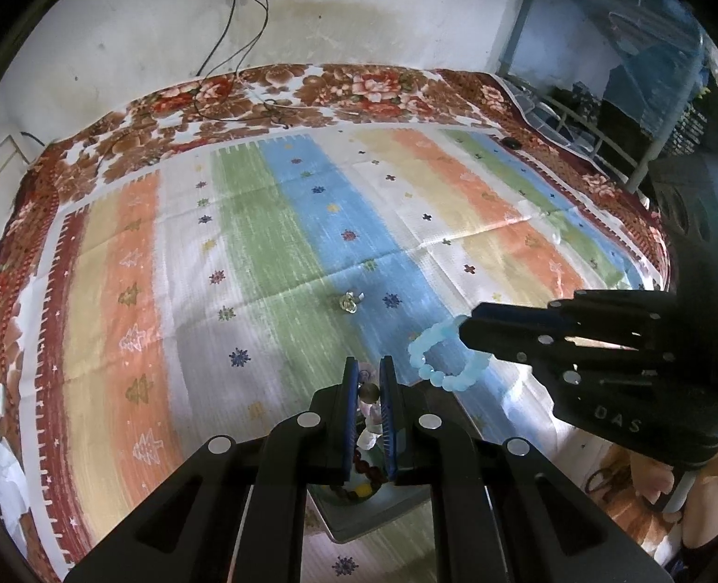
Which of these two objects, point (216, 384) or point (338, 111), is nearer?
point (216, 384)

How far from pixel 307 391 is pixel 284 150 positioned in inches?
18.78

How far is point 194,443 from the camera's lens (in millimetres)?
213

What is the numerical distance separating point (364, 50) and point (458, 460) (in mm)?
1198

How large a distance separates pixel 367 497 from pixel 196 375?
0.21 metres

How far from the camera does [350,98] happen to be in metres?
0.74

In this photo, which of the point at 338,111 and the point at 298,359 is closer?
the point at 298,359

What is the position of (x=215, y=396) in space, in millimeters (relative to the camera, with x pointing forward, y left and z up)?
(247, 144, -104)

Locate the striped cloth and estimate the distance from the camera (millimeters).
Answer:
(270,232), 385 millimeters

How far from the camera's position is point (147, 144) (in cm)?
50.7

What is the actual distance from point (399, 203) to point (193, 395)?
1.337 ft

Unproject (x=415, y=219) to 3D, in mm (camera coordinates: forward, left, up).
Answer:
(441, -89, 115)

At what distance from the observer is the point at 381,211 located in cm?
43.9

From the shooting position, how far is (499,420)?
0.856ft

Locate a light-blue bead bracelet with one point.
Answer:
(438, 362)

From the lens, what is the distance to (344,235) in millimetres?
398

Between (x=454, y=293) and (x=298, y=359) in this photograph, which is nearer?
(x=298, y=359)

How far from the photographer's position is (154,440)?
20.2 centimetres

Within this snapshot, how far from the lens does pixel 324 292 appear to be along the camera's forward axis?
1.119 ft
